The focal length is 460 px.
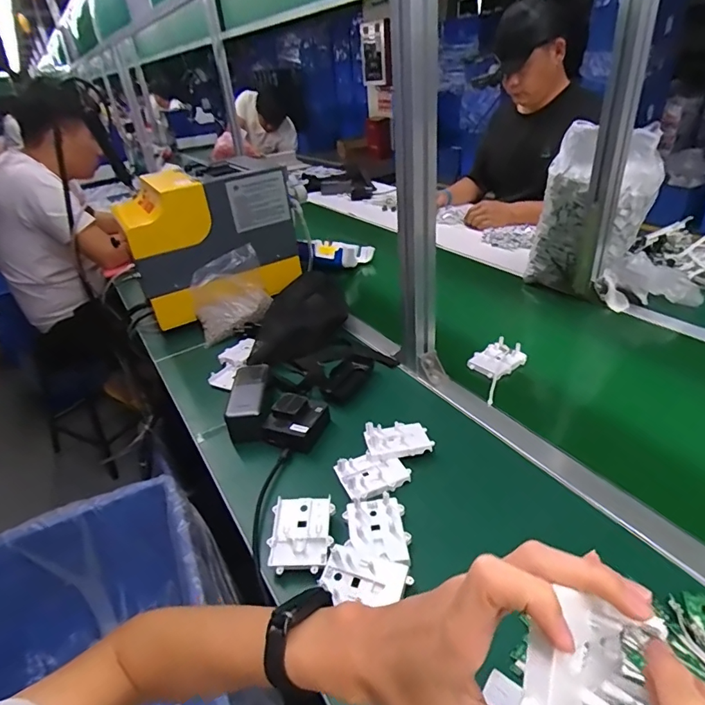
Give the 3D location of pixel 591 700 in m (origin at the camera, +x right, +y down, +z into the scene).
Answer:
(0.108, 0.158, 0.211)

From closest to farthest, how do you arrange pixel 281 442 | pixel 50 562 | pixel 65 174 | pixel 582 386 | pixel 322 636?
pixel 322 636 → pixel 281 442 → pixel 50 562 → pixel 582 386 → pixel 65 174

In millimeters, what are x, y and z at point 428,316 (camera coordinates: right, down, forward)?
(119, -56, 729)

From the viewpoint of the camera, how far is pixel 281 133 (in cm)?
257.7

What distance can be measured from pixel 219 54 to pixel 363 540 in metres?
1.861

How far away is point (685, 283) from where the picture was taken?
0.830 meters

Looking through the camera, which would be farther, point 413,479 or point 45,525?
point 45,525

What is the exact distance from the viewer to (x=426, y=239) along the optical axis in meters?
0.657

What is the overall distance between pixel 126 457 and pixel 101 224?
0.630 metres

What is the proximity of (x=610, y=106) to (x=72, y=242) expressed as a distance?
126.7cm

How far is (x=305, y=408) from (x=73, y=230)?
900mm

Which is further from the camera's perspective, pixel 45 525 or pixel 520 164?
pixel 520 164

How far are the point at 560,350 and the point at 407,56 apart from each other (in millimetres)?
741

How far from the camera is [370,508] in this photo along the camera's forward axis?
1.761 ft

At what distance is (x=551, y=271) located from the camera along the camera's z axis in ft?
3.212

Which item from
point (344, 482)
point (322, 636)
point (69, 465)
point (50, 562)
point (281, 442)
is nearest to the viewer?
point (322, 636)

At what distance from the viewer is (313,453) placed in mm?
622

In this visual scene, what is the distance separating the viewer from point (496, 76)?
4.001ft

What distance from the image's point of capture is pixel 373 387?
2.470 ft

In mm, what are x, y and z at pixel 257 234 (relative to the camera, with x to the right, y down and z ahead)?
(-192, -239, 943)

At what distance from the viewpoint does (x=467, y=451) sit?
0.597 m

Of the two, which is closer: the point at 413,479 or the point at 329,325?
the point at 413,479

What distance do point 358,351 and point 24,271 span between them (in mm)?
1006
